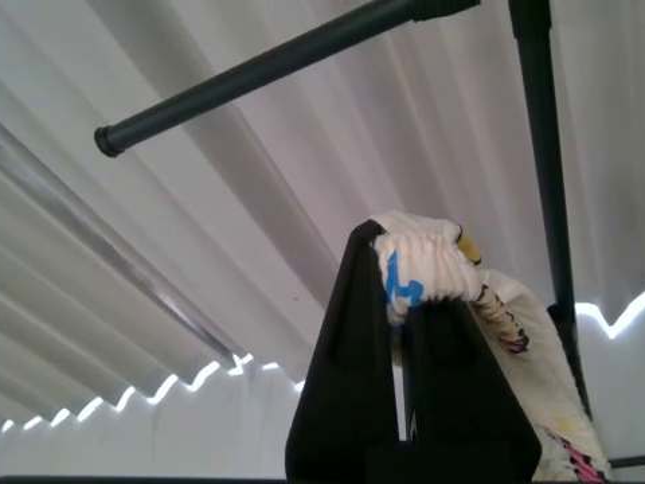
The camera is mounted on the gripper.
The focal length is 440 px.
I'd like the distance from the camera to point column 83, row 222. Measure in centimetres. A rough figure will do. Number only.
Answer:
120
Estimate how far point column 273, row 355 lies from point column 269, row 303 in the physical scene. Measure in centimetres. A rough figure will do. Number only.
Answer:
25
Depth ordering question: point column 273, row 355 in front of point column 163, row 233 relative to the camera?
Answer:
No.
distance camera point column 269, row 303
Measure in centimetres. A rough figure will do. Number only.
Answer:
142
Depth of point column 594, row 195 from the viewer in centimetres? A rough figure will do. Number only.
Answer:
95
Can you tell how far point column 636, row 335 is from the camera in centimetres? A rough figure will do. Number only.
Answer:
108
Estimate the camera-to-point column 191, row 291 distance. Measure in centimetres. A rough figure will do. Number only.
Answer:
138
